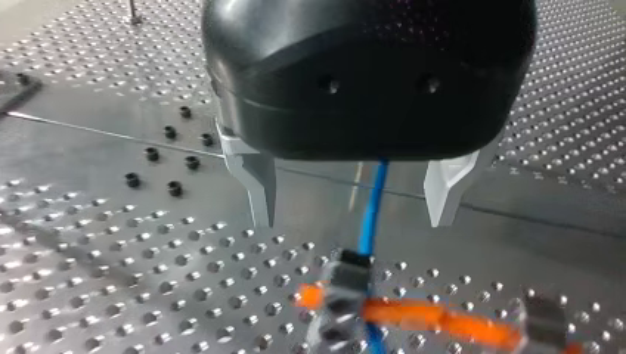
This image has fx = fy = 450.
depth difference (the spot at 124,86 farther than the spot at 179,319) = 16.6 centimeters
distance from the spot at 124,86 to the spot at 179,319 = 25.2 centimeters
range to the spot at 538,149 = 39.8 centimeters
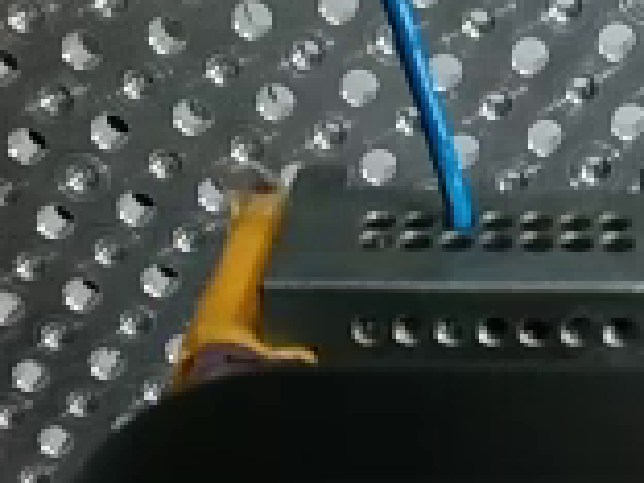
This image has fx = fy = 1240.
distance from the spot at 641,6 to the spot at 592,63 = 1.9 centimeters
range to the spot at 575,63 = 30.1 centimeters
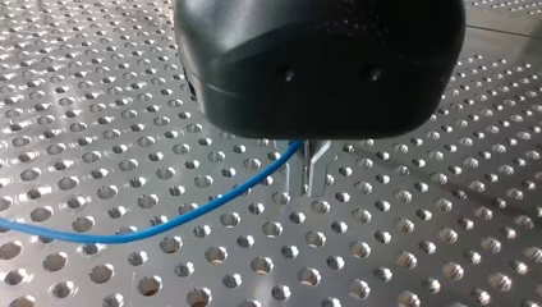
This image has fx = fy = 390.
distance from the spot at 154,267 to the spot at 363,186 = 11.1 centimeters
range to the spot at 78,140 = 21.1 centimeters
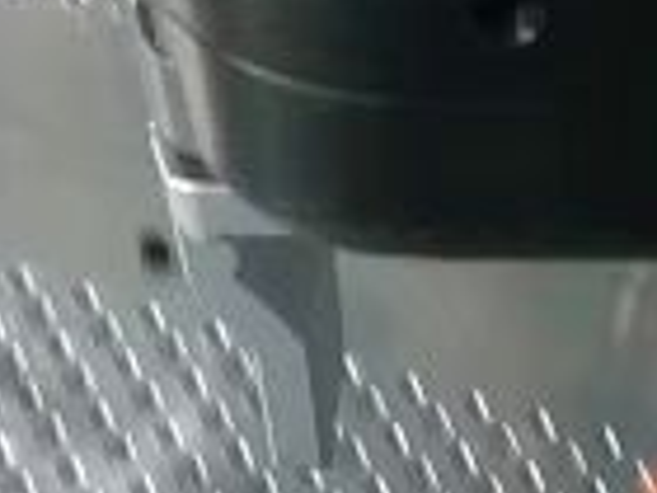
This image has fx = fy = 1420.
distance from the spot at 161,331 to the spot at 649,410 = 14.8 centimeters
range to the spot at 241,406 = 40.8 centimeters
